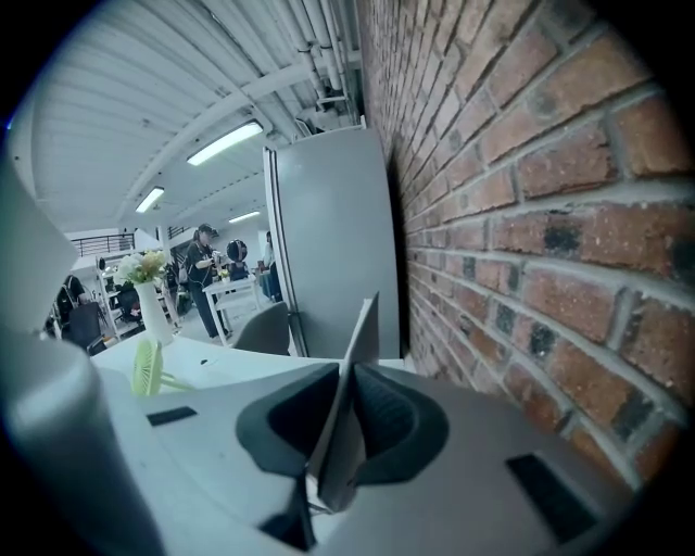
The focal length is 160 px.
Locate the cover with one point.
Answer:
[364, 327]

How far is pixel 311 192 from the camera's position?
0.664 meters

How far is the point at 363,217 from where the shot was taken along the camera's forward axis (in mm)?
667

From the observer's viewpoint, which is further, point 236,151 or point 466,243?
point 236,151

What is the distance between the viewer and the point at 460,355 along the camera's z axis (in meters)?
0.300

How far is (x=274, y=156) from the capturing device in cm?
64.1

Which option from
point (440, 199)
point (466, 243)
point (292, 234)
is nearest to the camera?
point (466, 243)

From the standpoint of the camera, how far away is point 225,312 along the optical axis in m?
1.990

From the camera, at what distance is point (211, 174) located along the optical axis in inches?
91.46

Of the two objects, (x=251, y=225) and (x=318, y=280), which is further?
(x=251, y=225)

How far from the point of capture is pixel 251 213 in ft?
12.706

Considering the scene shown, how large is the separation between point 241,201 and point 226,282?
3389 millimetres

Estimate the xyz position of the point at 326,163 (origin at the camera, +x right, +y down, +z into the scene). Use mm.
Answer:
(-100, -512, 629)

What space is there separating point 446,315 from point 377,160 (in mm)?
660

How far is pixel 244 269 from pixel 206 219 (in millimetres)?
3685

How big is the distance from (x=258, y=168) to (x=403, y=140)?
3.505m

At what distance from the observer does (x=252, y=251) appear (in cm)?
419.8

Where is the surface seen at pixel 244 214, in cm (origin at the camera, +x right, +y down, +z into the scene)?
(-283.5, -178.5, 385.6)
